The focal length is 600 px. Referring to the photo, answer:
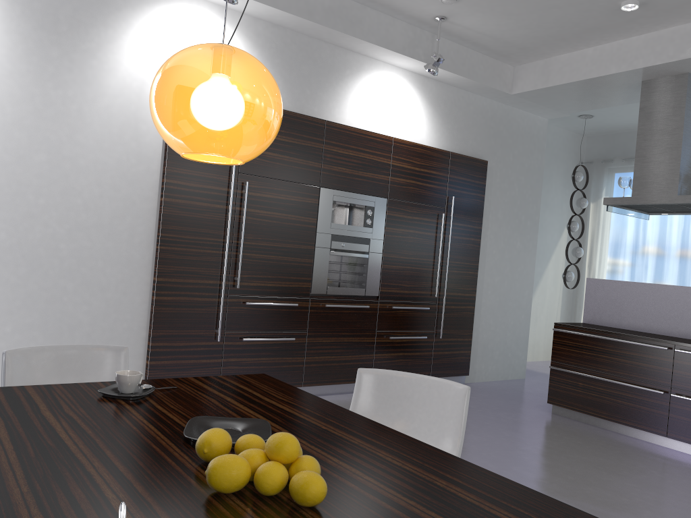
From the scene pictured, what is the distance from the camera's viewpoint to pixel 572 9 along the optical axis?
4955mm

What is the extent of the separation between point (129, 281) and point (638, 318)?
441 centimetres

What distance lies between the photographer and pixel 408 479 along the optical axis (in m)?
1.41

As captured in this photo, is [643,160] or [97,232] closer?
[97,232]

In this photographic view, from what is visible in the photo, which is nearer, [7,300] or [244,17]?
[7,300]

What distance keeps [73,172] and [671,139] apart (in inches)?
197

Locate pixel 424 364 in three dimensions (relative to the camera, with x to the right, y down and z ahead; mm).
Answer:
(827, 1101, 6241)

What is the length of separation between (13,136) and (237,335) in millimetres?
2185

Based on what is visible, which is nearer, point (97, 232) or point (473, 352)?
point (97, 232)

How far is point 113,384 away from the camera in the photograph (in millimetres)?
1996

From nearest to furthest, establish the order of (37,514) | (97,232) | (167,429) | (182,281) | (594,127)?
1. (37,514)
2. (167,429)
3. (97,232)
4. (182,281)
5. (594,127)

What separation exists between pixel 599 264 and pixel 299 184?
18.7 feet

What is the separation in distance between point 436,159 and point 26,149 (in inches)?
149

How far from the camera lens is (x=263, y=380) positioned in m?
2.33

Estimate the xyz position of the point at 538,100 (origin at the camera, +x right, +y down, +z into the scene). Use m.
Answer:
(2.13, -1.75, 6.60)

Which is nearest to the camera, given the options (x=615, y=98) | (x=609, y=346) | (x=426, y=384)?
(x=426, y=384)

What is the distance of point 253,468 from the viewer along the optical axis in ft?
4.20

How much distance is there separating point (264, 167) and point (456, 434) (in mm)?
3173

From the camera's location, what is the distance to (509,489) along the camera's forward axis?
1.40 metres

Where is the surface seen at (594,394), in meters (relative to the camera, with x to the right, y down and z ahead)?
(2.18, 1.19, 5.26)

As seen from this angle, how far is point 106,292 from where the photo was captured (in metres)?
4.37

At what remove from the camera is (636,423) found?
4.95 metres

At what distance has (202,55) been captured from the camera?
1499 millimetres
